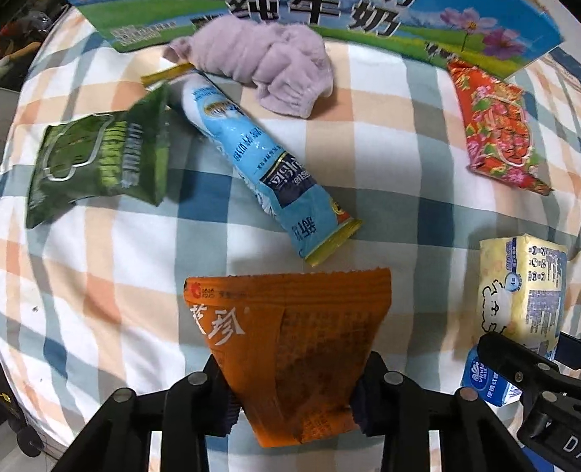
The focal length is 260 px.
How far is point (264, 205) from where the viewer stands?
5.07 inches

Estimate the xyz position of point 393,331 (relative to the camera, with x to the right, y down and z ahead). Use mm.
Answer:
(60, 54, 134)

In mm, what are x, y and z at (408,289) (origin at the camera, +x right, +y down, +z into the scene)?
(67, 29, 135)

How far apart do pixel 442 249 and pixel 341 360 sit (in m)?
0.105

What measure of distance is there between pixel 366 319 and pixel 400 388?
1.08 inches

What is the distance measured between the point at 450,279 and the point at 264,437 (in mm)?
133

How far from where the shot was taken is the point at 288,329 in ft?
0.216

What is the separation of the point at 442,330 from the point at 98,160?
0.221m

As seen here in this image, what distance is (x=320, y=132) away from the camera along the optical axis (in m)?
0.137

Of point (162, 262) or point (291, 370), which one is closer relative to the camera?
point (291, 370)

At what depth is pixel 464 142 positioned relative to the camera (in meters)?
0.140

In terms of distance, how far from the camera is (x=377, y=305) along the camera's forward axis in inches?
2.50

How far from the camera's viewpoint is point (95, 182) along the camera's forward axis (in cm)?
10.8

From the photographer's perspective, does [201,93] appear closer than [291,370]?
No

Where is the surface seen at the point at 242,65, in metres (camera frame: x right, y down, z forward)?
(-0.028, -0.100, 0.126)

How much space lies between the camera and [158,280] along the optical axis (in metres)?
0.126

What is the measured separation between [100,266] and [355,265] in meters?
0.148

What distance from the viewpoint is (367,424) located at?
5.8cm

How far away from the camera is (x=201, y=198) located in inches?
5.20

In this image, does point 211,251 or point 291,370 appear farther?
point 211,251

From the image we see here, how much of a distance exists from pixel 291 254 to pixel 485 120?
0.165 m
